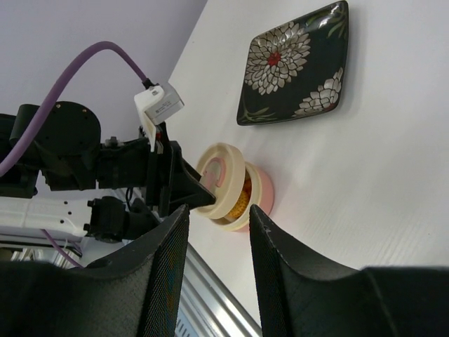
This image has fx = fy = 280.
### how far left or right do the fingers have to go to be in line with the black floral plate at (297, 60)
That's 0.130 metres to the right.

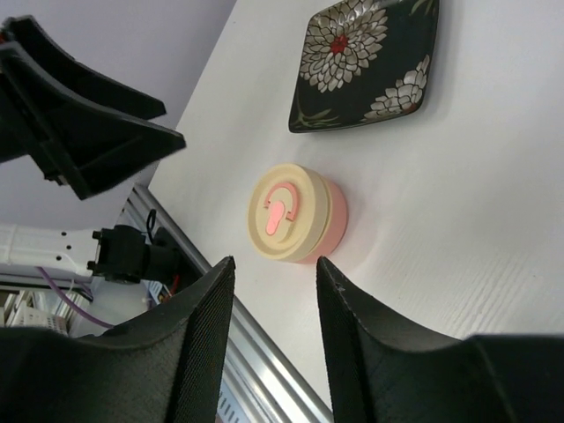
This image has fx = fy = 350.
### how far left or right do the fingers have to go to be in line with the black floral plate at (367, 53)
That's 0.115 metres to the right.

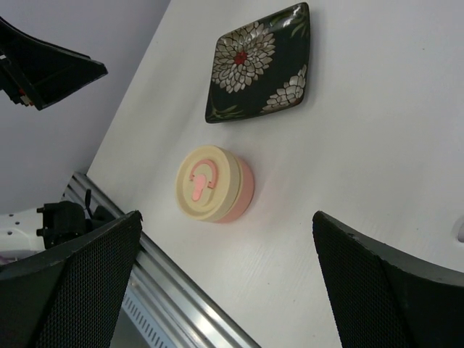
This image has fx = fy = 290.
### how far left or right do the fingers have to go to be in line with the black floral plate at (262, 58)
That's 0.058 metres to the right.

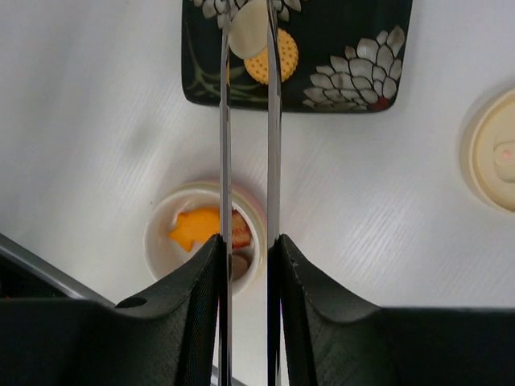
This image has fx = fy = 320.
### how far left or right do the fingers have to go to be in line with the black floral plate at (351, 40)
That's 0.087 metres to the right.

